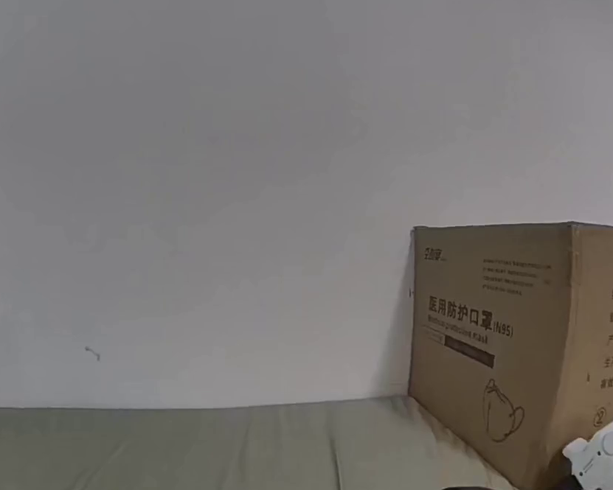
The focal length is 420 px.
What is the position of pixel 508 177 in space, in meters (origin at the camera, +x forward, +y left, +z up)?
(1.301, -0.671, 0.230)

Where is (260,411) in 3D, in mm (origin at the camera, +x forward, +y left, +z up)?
(1061, 110, -445)

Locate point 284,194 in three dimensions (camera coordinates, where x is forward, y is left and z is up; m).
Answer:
(1.140, 0.057, 0.136)

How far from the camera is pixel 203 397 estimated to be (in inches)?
42.67

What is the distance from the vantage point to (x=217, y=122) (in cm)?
109.7

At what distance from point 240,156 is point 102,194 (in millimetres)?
387

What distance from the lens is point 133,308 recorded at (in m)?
1.042

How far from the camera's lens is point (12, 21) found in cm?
94.9

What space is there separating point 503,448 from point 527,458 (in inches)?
3.08

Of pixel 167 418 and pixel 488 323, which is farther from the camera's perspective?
pixel 167 418

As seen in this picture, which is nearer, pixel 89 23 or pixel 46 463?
pixel 46 463

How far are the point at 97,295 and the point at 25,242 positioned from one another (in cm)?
25.9

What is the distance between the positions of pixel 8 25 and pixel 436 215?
141.7cm

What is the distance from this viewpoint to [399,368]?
1.231 m

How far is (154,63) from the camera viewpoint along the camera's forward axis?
1056mm

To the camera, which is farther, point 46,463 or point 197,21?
point 197,21

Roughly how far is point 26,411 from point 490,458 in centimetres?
120.7

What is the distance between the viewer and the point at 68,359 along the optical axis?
99.2cm

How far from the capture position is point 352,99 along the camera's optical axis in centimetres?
118.3

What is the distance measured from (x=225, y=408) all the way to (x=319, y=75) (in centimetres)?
97.6

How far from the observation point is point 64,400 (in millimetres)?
983

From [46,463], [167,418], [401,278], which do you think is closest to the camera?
[46,463]

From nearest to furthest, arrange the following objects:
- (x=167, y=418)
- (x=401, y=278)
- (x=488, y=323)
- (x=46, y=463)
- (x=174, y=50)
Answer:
(x=46, y=463) < (x=488, y=323) < (x=167, y=418) < (x=174, y=50) < (x=401, y=278)
